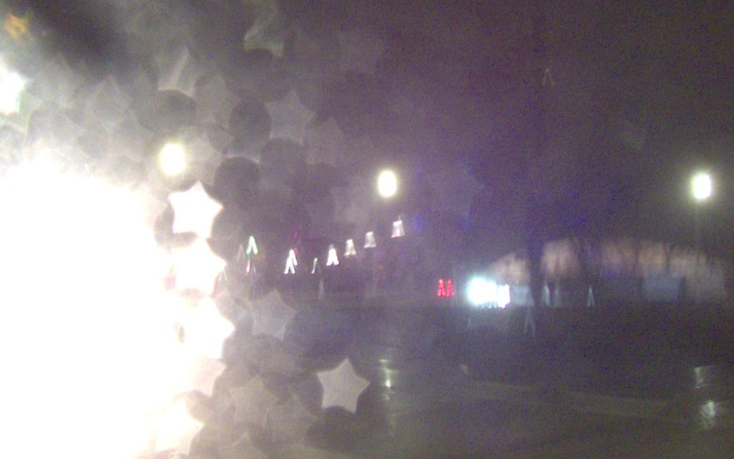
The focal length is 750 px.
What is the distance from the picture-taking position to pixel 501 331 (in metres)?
18.9

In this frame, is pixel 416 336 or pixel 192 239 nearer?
pixel 416 336

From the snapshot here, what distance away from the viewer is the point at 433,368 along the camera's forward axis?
12.3 metres

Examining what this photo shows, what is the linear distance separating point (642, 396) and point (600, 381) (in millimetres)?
1110

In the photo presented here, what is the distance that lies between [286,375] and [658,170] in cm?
8070

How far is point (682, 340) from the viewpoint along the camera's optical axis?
18.2m

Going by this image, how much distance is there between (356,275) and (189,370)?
66.2 m

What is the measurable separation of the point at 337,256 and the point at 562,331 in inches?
2294

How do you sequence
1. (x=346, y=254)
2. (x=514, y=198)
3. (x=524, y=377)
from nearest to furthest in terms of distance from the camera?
(x=524, y=377), (x=514, y=198), (x=346, y=254)

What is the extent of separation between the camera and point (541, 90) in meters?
17.6

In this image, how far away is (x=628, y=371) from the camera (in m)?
12.4

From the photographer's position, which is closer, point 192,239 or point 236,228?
point 192,239

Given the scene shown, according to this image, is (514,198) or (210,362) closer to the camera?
(210,362)

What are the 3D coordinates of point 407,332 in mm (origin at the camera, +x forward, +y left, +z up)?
(18878, -924, -2482)

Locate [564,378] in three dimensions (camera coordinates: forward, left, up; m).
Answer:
(11.33, -2.77, -2.09)

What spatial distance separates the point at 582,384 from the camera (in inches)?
424

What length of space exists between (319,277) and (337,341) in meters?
60.1

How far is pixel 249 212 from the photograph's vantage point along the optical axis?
69614 mm

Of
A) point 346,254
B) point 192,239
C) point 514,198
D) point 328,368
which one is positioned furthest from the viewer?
point 346,254

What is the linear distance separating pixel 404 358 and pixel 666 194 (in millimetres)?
79263

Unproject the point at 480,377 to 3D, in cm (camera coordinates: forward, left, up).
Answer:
(1141, -161, -213)

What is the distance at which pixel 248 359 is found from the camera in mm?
13105

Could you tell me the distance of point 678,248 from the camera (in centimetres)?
8642
